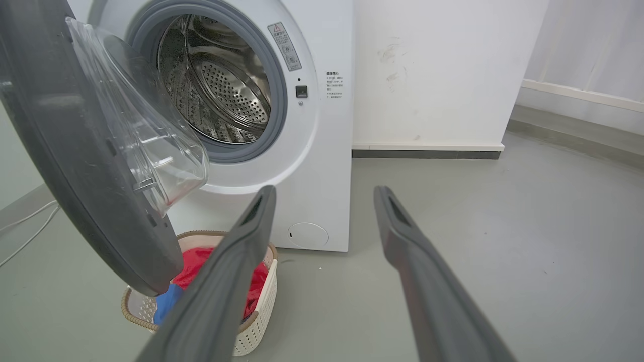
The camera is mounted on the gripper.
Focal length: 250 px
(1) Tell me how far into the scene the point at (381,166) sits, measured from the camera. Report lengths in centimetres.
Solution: I'd say 114.0 centimetres.
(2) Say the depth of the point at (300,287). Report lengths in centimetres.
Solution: Approximately 65.6 centimetres.
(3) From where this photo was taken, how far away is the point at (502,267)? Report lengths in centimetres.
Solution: It's roughly 67.9 centimetres from the lens.
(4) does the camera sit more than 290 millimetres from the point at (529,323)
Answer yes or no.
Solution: Yes
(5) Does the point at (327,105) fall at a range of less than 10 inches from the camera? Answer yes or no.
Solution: No
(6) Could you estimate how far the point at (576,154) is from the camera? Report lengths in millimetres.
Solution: It's roughly 1164 millimetres from the lens.
